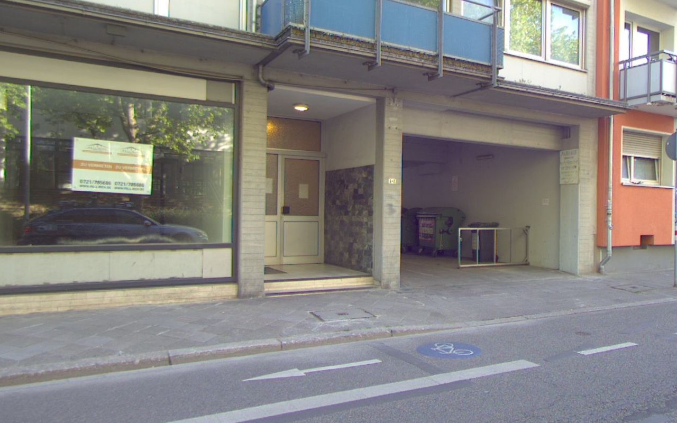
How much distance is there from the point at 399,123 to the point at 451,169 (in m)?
6.37

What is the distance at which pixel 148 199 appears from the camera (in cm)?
1895

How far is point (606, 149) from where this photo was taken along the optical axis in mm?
11690

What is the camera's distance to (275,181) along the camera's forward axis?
11.2 metres

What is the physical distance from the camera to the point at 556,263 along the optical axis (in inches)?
480

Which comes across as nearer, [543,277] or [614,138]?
[543,277]

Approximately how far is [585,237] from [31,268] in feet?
35.7

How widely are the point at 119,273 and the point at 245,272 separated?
5.81 ft

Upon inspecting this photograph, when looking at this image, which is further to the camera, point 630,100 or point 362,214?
point 630,100

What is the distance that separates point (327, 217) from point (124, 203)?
39.8 feet

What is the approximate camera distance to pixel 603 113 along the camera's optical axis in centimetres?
1176

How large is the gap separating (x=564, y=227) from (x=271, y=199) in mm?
6820

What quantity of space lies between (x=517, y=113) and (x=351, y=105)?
3.64 metres

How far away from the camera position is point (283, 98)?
9915 millimetres

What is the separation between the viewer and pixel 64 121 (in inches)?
523

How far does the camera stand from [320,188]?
11594 mm

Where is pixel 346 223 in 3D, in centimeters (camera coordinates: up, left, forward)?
(-26, -19, 1131)

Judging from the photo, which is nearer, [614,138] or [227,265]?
[227,265]

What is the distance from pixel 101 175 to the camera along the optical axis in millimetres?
7616

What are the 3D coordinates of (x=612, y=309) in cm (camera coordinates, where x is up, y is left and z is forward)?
(-151, -440, 803)

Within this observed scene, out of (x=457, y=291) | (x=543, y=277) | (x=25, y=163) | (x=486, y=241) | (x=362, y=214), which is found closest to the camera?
(x=457, y=291)

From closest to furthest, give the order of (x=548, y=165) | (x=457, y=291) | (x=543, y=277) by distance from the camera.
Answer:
1. (x=457, y=291)
2. (x=543, y=277)
3. (x=548, y=165)

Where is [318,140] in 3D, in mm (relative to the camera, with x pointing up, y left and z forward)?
(1519, 417, 11595)
